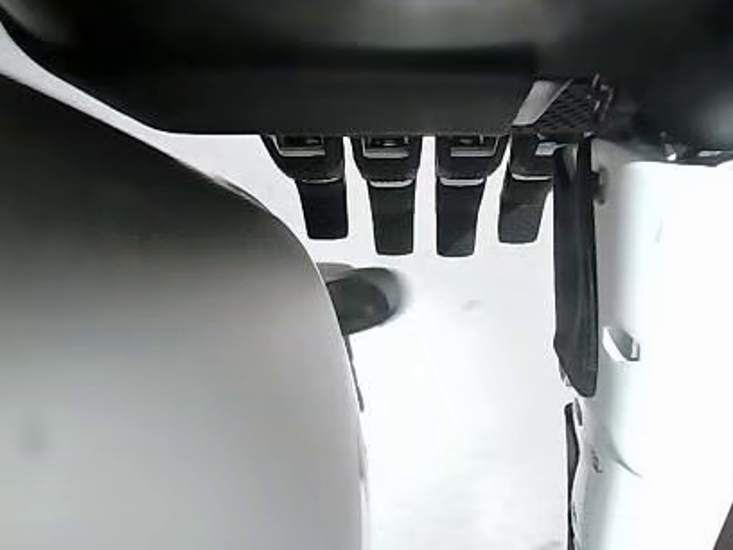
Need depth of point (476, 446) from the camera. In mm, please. 575 millimeters.
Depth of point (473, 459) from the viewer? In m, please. 0.57 meters.
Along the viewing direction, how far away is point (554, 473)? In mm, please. 573 millimeters.
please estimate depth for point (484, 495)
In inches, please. 23 inches.
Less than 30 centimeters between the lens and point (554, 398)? Nope.
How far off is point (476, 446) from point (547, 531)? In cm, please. 11 centimeters.
